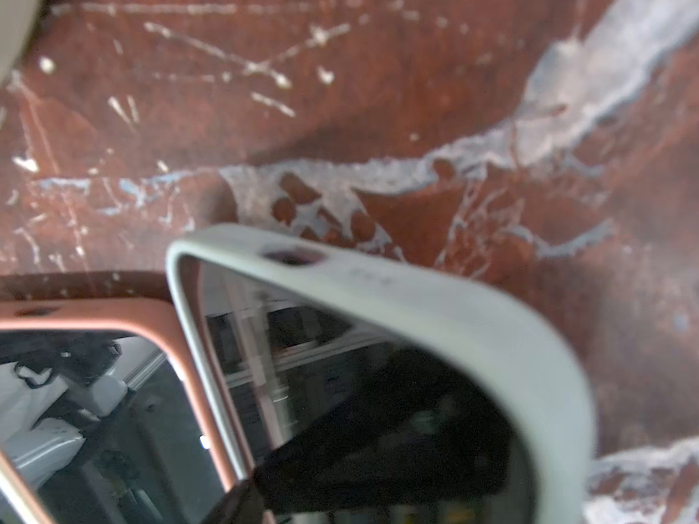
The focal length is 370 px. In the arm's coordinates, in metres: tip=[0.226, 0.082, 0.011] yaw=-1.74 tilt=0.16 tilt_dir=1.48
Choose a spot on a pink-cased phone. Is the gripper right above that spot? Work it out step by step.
Pink-cased phone: pixel (143, 317)
Where the gripper would land: (380, 469)
Offset right in the image ≈ -0.051 m
Offset up in the image ≈ 0.046 m
Image right, in the arm's axes = (cos(yaw), sin(yaw)) = (cos(-1.74), sin(-1.74)) = (-0.168, -0.986)
Image up, in the arm's axes = (-sin(yaw), cos(yaw)) = (0.986, -0.168)
Move = offset right × image right + offset up × image up = -0.051 × (-0.168, -0.986) + 0.046 × (0.986, -0.168) = (0.054, 0.043) m
New position = tip + move = (0.226, 0.082) + (0.054, 0.043) = (0.280, 0.125) m
Length of the move = √(0.054² + 0.043²) = 0.069 m
Lined up (within 0.02 m)? 0.069 ≥ 0.02, so no
